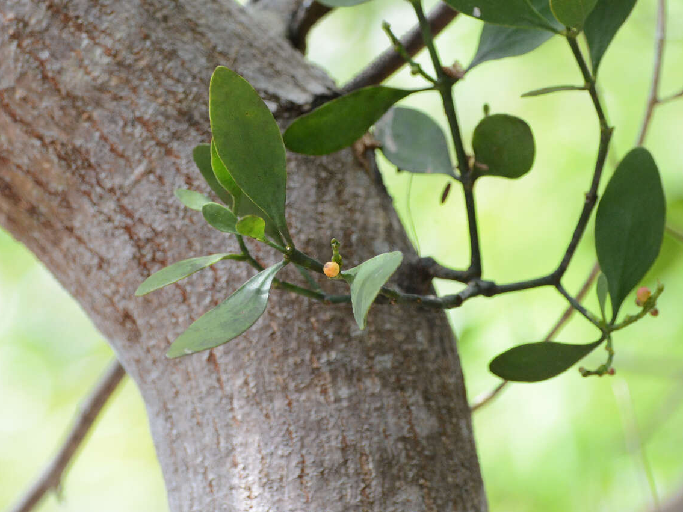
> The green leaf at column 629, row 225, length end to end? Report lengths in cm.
around 4.1 cm
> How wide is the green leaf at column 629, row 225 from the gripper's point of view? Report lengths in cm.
around 1.6 cm
